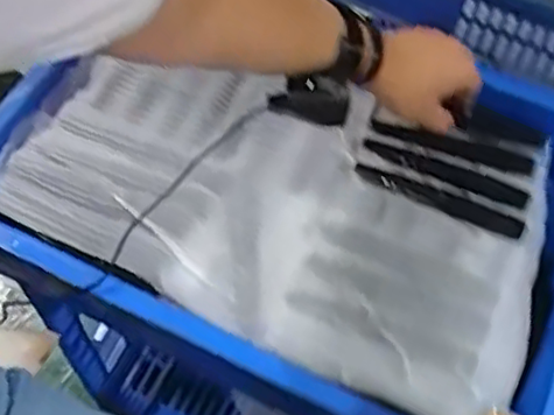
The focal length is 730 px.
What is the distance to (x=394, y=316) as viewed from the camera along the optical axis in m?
0.67

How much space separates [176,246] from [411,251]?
0.23 metres

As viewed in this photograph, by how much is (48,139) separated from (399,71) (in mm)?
354

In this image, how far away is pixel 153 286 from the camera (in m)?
0.68

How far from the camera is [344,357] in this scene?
654mm

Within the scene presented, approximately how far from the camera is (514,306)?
66.9 centimetres

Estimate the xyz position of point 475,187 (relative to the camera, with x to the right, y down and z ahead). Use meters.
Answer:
(0.201, -0.021, 0.734)

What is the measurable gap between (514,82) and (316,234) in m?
0.28

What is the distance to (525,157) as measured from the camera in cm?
74.6

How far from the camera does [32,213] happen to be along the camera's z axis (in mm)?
700

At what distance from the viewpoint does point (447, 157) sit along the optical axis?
0.75 meters

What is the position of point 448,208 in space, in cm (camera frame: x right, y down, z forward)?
(16.9, 0.1, 71.4)

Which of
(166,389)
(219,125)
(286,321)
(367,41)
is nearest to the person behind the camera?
(367,41)

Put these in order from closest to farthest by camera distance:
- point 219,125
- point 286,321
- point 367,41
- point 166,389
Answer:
point 367,41
point 286,321
point 219,125
point 166,389

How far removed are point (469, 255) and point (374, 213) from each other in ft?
0.33

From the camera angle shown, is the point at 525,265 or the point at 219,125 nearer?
the point at 525,265

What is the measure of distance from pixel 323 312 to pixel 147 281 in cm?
16.4

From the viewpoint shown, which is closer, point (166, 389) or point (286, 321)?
point (286, 321)

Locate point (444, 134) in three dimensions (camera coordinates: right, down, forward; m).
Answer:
(0.173, -0.075, 0.746)

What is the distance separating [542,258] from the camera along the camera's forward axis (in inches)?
27.73

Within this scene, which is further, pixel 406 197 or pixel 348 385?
pixel 406 197

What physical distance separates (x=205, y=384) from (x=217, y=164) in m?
0.53

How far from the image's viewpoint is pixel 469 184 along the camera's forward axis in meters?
0.73
